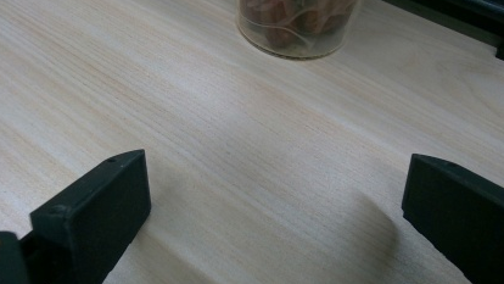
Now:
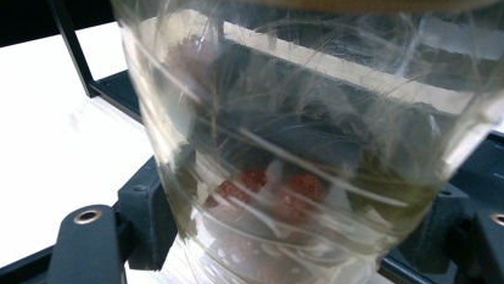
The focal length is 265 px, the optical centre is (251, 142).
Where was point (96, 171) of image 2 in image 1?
out of view
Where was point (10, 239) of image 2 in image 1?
out of view
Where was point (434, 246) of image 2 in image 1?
on the gripper
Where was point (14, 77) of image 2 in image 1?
out of view
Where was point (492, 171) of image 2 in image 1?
out of view
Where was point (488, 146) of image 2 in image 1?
out of view
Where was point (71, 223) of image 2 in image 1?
on the gripper
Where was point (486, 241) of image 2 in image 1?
on the gripper
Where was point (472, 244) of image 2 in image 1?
on the gripper
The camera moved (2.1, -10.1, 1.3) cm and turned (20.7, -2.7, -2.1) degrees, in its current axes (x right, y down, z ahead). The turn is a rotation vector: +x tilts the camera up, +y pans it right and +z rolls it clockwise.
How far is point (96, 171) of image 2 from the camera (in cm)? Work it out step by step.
In image 1: out of view, so can't triangulate
Depth ≈ 21.8 cm
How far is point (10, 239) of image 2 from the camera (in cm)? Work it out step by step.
In image 1: out of view, so can't triangulate
Depth ≈ 17.3 cm
